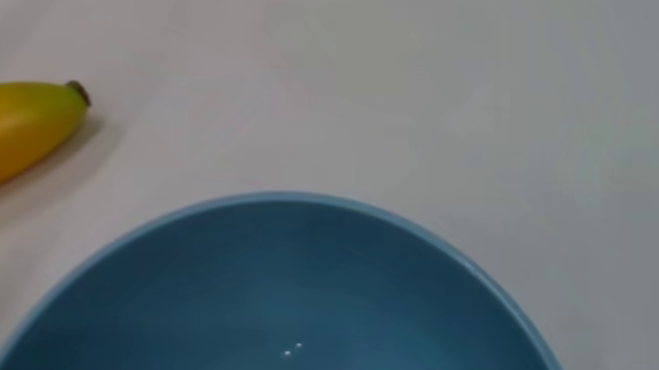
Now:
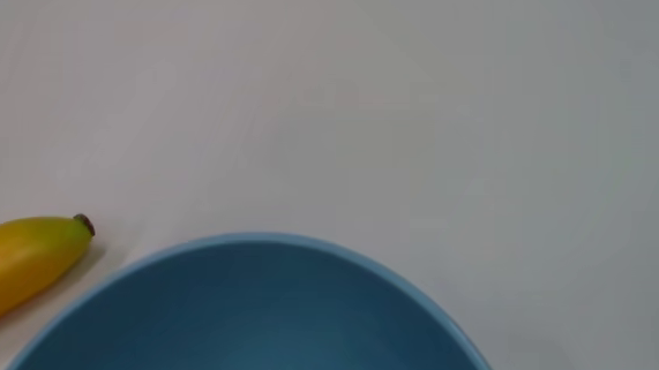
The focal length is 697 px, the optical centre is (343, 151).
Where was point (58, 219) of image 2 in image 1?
[48, 86]
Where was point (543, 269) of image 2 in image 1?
[599, 164]
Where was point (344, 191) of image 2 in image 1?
[373, 70]
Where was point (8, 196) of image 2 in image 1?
out of view
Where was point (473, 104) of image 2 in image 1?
out of view
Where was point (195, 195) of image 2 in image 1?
[203, 67]
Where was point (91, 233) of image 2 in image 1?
[87, 103]
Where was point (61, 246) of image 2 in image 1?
[53, 116]
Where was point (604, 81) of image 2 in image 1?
out of view
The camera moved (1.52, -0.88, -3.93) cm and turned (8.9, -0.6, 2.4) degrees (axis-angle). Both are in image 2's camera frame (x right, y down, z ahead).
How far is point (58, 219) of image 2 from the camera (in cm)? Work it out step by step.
Same point in image 1: (48, 86)
Lens distortion: small
Corrected for the turn = (48, 86) rotated by (-8.9, 0.6, -2.4) degrees = (57, 207)
Parallax in y = 207 - 219 = -12 px
Pixels from centre = 207 - 151 = 56 px
Depth = (focal length * move down - pixels from centre * move ahead) / parallax = (697 * (-0.88) - 56 * (-3.93)) / (-12) = (-613.36 - (-220.08)) / (-12) = -393.28 / (-12) = 32.8 cm
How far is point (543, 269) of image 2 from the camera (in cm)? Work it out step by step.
Same point in image 1: (599, 164)
Lens distortion: small
Corrected for the turn = (599, 164) rotated by (-8.9, 0.6, -2.4) degrees = (614, 263)
Parallax in x = 614 - 543 = 71 px
Pixels from centre = 614 - 343 = 271 px
Depth = (focal length * move right - pixels from centre * move ahead) / parallax = (697 * 1.52 - 271 * (-3.93)) / 71 = (1059.44 - (-1065.03)) / 71 = 2124.47 / 71 = 29.9 cm
